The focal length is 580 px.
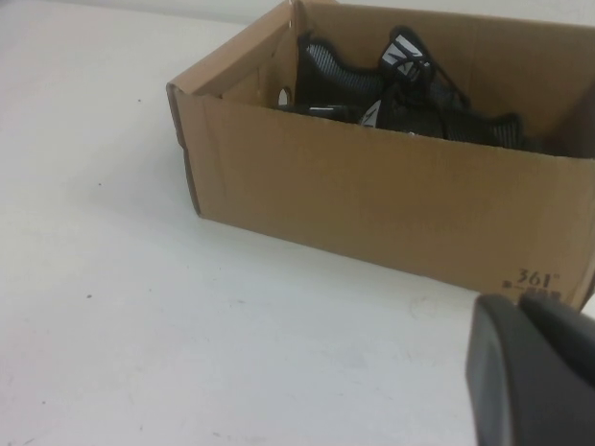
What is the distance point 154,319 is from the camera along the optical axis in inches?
16.74

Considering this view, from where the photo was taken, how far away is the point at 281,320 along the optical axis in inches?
16.38

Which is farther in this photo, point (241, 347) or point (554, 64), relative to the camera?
point (554, 64)

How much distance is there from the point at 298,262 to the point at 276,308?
5.3 cm

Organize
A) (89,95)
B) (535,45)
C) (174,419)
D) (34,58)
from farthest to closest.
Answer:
1. (34,58)
2. (89,95)
3. (535,45)
4. (174,419)

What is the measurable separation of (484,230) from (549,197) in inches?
1.95

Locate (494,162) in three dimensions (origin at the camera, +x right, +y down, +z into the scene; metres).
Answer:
(0.118, -0.036, 0.348)

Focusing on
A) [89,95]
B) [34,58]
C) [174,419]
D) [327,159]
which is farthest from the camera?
[34,58]

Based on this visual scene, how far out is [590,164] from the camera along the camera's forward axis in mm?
326

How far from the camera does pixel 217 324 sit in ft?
1.370

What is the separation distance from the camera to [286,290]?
0.441 metres

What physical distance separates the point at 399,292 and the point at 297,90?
0.241 metres

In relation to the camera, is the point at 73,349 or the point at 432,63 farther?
the point at 432,63

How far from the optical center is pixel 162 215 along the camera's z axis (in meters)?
0.529

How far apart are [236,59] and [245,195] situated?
126mm

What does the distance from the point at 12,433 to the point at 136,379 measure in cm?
7.9

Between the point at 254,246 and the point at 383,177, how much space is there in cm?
14.1

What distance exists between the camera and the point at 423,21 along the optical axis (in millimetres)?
533

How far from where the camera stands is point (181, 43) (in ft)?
2.879

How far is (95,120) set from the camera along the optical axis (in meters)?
0.691

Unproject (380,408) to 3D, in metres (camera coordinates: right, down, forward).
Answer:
(0.051, 0.113, 0.355)

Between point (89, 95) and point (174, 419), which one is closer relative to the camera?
point (174, 419)

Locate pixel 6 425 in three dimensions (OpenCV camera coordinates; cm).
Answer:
(-18.3, 12.7, 36.2)
